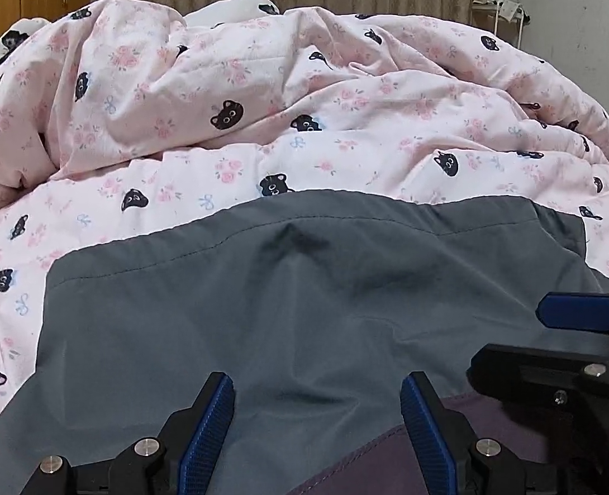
> does the grey garment at x=289, y=318 sit closer to the lens than point x=216, y=443 does
Answer in JSON.
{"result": false}
> does point x=487, y=23 sit closer to the lens than point x=49, y=176 does
Answer in JSON.
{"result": false}
> does point x=590, y=238 sit closer to the lens than point x=163, y=466 does
Answer in JSON.
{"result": false}
> does point x=200, y=289 sit closer to the lens than point x=244, y=29 does
Answer in JSON.
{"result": true}
